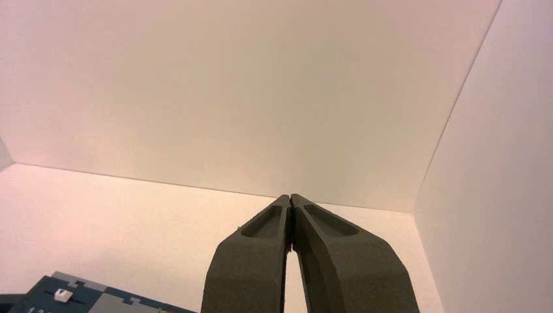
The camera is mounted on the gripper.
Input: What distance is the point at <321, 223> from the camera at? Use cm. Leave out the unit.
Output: 10.0
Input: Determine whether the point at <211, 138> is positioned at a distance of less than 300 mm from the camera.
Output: No
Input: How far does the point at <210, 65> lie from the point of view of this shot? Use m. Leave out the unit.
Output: 0.572
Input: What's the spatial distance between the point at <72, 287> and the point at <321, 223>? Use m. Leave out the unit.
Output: 0.495
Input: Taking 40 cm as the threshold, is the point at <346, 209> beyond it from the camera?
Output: Yes
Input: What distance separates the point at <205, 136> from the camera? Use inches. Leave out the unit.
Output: 26.0
